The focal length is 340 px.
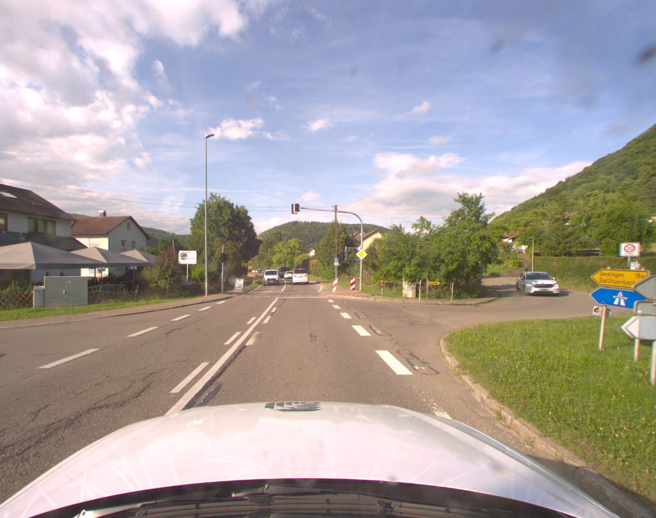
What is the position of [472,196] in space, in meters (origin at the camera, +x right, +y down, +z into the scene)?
(8.62, -3.72, 21.88)

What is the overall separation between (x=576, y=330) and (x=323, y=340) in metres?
6.85

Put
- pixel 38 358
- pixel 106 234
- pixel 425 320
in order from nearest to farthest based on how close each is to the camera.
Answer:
1. pixel 38 358
2. pixel 425 320
3. pixel 106 234

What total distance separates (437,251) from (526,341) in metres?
14.2

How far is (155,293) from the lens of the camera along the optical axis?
20.0m

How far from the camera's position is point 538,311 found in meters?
15.5

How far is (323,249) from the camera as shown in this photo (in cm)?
4828

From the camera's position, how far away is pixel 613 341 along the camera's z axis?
8188 mm

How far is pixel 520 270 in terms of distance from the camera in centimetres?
4884

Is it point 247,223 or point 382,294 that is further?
point 247,223

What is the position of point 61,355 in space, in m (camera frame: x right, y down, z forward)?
(-5.45, 1.94, 6.17)

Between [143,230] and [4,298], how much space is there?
34.9 meters

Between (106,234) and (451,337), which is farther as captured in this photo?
(106,234)

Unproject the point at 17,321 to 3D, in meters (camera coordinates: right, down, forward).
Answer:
(-11.93, 2.37, 11.48)

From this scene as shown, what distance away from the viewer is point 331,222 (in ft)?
158

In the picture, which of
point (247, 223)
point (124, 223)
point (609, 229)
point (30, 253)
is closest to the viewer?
point (30, 253)

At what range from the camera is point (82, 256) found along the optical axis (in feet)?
66.3

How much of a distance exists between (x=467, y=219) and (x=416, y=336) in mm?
16180

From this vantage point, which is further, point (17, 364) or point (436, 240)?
point (436, 240)

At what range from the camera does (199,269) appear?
3199 cm

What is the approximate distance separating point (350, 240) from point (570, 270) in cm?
2440

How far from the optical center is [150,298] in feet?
63.7

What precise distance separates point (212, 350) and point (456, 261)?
659 inches
